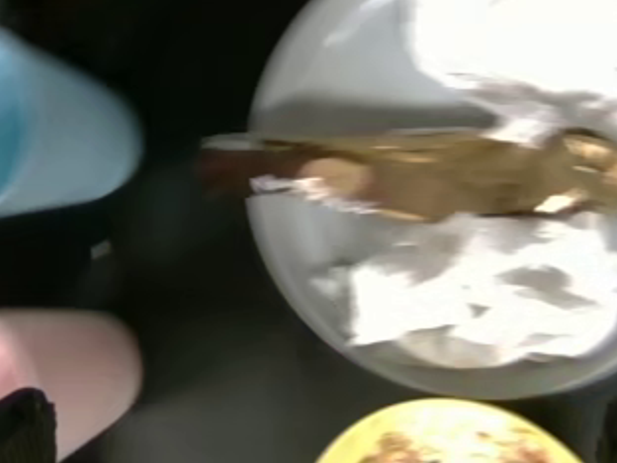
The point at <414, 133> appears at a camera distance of 264 mm.
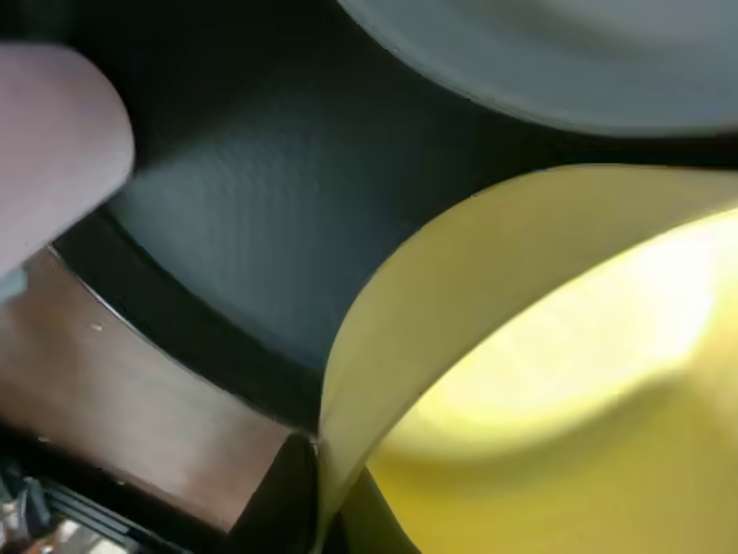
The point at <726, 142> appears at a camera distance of 130 mm.
